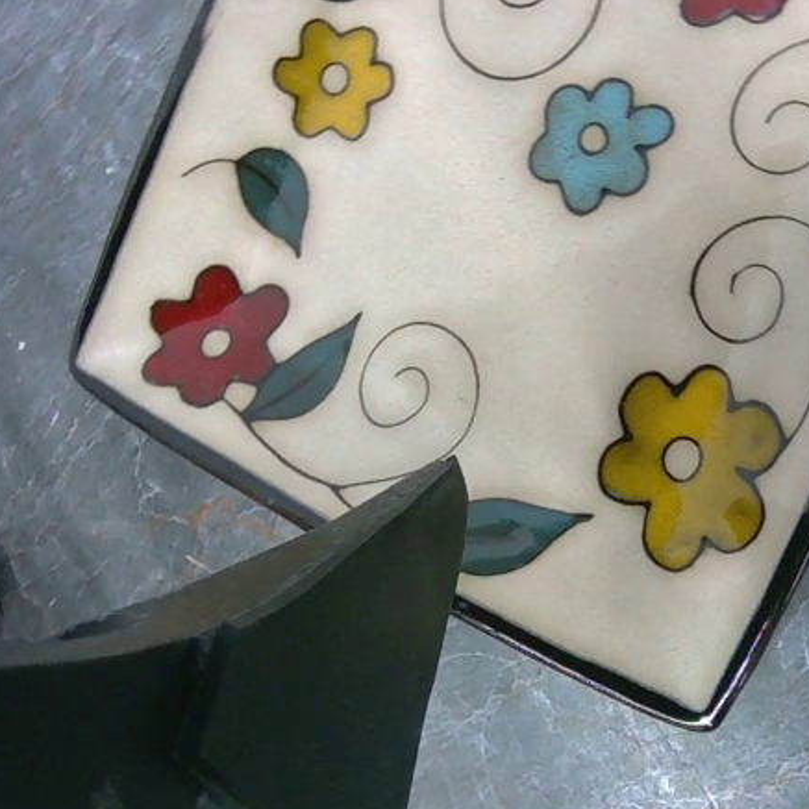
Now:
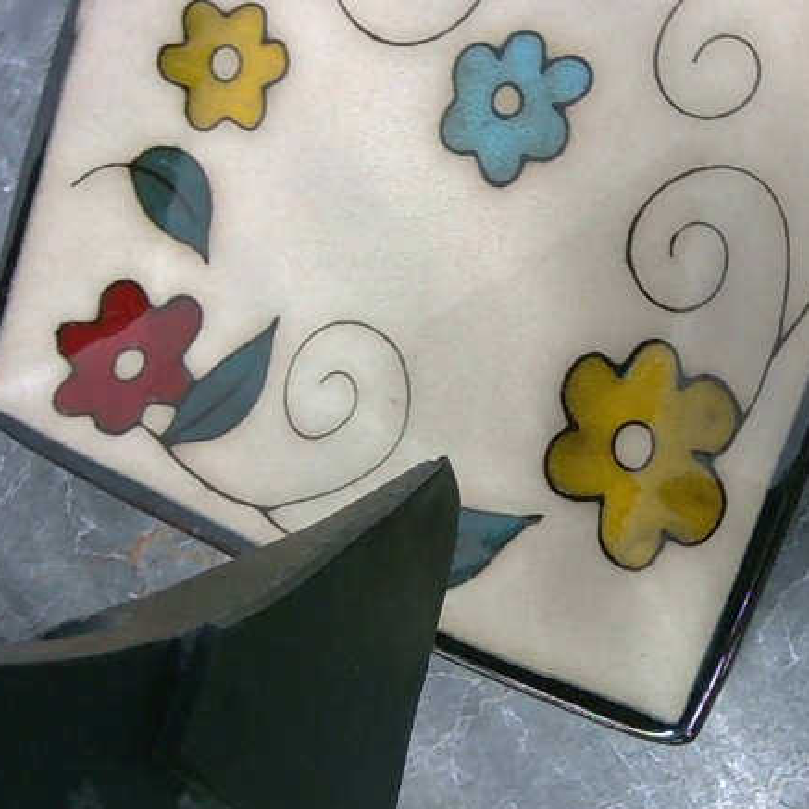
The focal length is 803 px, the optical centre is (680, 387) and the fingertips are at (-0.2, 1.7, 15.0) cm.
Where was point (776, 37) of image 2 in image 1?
out of view
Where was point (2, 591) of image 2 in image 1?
[63, 543]
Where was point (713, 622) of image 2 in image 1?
[745, 623]
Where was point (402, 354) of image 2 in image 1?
[474, 357]
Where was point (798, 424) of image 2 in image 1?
out of view
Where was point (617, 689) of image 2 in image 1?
[649, 676]
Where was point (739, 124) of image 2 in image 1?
[802, 182]
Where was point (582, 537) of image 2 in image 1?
[628, 537]
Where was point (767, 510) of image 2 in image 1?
[803, 525]
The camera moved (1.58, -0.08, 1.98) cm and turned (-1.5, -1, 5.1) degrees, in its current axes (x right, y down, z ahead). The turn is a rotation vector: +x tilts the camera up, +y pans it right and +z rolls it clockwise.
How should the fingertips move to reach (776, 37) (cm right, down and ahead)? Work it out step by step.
Match in image 1: out of view, so can't triangulate
Depth by eye ≈ 17.2 cm
Right of the camera = (x - centre x) × depth / focal length = (776 - 680) × 17.2 / 803 = 2.1 cm
Down from the camera = (y - centre y) × depth / focal length = (37 - 387) × 17.2 / 803 = -7.5 cm
From the fingertips = (right, down, depth) - fingertips = (2.1, -7.5, 17.2) - (-0.2, 1.7, 15.0) = (2.3, -9.2, 2.2) cm
Between the fingers? no
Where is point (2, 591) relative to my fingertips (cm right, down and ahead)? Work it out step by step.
Match in image 1: (63, 543)
Lens distortion: small
With the camera's turn undone = (63, 543) rotated by (1.5, 1, -5.1) degrees = (103, 572)
Shift in x = 103 - 2 = 101 px
Pixels from centre = 103 - 680 = -577 px
Depth = (focal length × move right - pixels from centre × move ahead) / shift = (803 × 1.58 - (-577) × 1.98) / 101 = (1268.74 - (-1142.46)) / 101 = 2411.2 / 101 = 23.9 cm
Right of the camera ≈ -20.4 cm
Down from the camera ≈ 6.1 cm
From the fingertips = (right, down, depth) - fingertips = (-20.4, 6.1, 23.9) - (-0.2, 1.7, 15.0) = (-20.2, 4.4, 8.9) cm
Between the fingers? no
